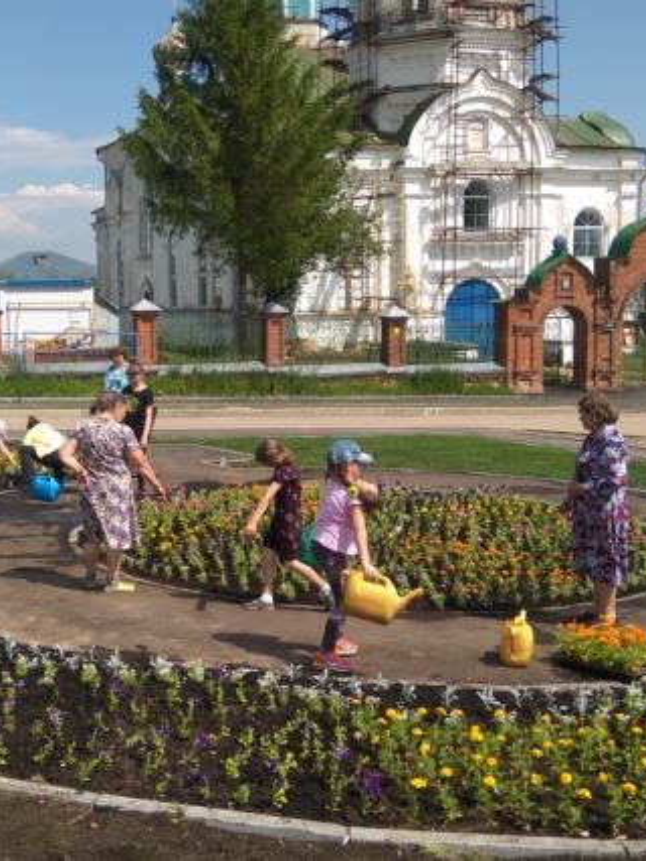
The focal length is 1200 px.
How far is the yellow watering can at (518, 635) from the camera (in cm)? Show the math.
Edge pixels: (522, 609), (522, 667)
Actual size ≈ 38.3 cm
Size in the image = 667 - 609 = 58 px
Distance from the camera = focal length * actual size / size in the image = 1200 * 38.3 / 58 = 792.4 cm
